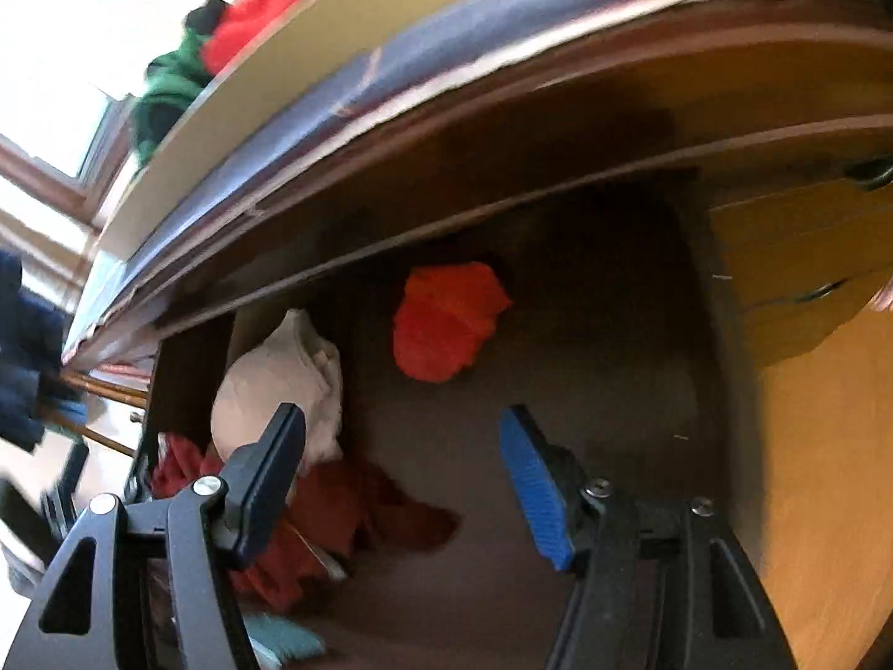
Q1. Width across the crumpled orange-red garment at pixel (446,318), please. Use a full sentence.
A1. For the crumpled orange-red garment at pixel (446,318), the width is 0.057 metres.

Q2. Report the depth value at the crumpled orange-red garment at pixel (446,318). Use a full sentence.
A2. From where the picture was taken, the crumpled orange-red garment at pixel (446,318) is about 0.219 metres away.

